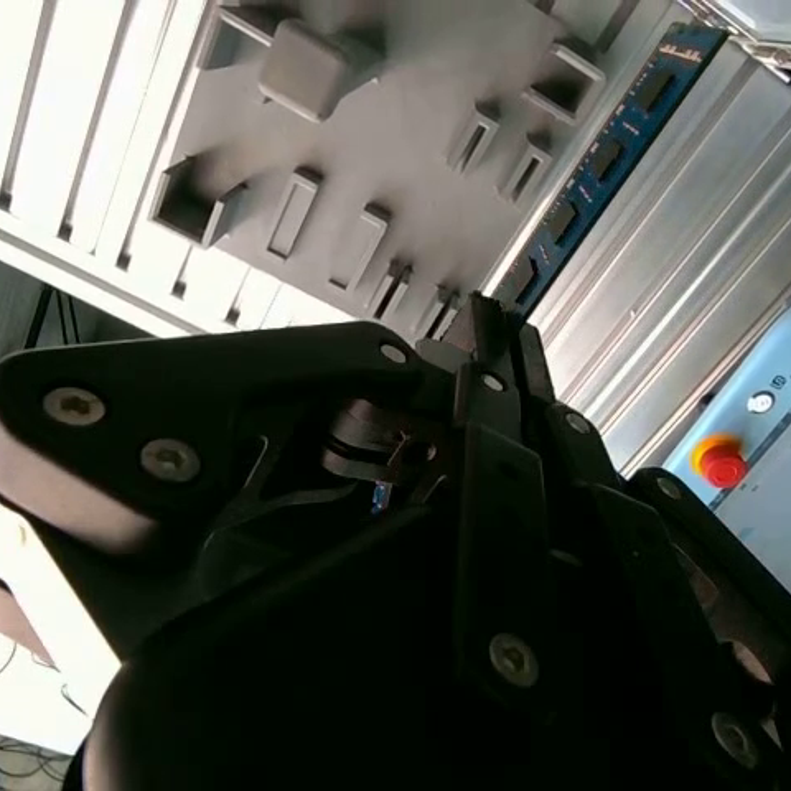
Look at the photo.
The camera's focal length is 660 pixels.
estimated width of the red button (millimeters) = 28
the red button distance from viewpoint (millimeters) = 443
